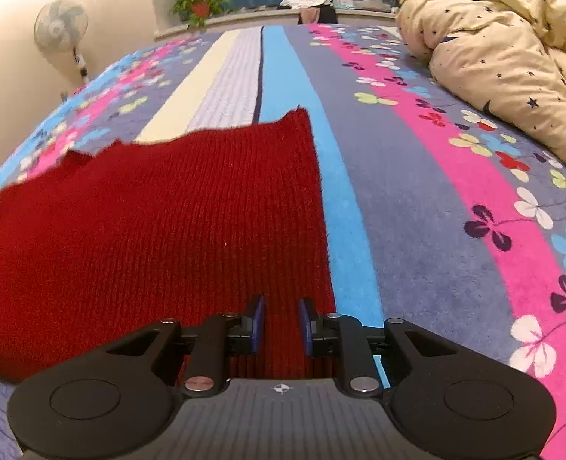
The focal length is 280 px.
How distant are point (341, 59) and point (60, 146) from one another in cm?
74.6

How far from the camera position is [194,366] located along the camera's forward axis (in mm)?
62

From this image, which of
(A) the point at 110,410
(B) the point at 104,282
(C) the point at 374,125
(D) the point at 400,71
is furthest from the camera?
(D) the point at 400,71

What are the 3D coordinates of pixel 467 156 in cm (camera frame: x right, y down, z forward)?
(25.9, -10.4, 32.3)

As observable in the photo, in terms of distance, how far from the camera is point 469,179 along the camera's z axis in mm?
287

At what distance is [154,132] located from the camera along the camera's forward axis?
0.41 m

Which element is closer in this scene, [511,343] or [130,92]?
[511,343]

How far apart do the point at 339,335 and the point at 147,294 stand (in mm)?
120

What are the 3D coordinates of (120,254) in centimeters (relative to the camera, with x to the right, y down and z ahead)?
(-10.7, 1.6, 16.2)

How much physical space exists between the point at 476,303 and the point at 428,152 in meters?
0.22

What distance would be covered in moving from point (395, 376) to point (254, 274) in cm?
9.7

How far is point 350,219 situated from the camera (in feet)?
0.81

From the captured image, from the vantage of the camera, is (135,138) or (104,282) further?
(135,138)

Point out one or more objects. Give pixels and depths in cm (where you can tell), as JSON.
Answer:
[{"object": "standing fan", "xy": [61, 24]}, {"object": "potted plant", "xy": [199, 6], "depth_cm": 151.5}]

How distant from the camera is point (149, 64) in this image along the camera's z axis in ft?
2.81

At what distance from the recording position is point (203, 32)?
155.0cm

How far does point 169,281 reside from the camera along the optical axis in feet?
0.51

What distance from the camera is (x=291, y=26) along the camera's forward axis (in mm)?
1144
